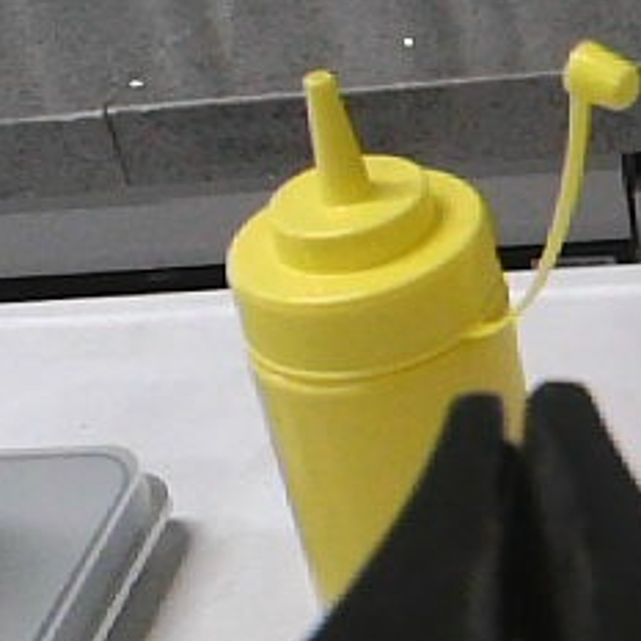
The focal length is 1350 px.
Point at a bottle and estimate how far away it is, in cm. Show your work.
Position in the image: (370, 290)
Edges: (232, 243), (515, 342)
Apparent size = √((515 − 232)² + (342 − 243)²) = 300 px
Actual size ≈ 6.9 cm
Depth = focal length × actual size ÷ apparent size = 1350 × 6.9 ÷ 300 = 31.1 cm
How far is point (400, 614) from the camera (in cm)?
7.9
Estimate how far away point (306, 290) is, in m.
0.292
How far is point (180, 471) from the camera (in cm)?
51.7
